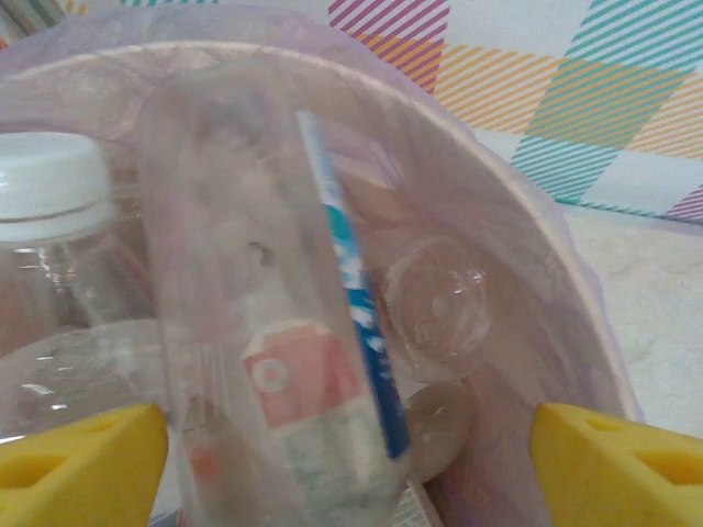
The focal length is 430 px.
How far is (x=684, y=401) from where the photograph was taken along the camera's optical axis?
0.378m

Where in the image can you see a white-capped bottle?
(49, 187)

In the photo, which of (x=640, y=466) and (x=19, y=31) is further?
(x=19, y=31)

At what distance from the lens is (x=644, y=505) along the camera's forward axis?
6.0cm

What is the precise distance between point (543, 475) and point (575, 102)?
34.2cm

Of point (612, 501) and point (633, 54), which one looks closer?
point (612, 501)

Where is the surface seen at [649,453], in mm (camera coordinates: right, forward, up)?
(49, 69, -30)

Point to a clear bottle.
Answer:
(275, 329)

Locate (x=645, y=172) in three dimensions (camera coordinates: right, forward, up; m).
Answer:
(0.283, 0.402, 0.087)

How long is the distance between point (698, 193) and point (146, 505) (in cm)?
51.8

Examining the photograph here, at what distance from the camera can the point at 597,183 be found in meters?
0.432

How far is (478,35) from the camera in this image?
0.309 metres

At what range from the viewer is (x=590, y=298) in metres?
0.129

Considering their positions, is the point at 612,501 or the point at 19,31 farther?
the point at 19,31

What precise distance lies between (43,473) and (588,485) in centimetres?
9.1

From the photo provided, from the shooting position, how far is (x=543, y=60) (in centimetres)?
31.7

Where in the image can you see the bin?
[527,187]

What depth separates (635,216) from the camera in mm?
452

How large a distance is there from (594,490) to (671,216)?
1.635 ft

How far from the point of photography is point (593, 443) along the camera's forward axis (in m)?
0.072
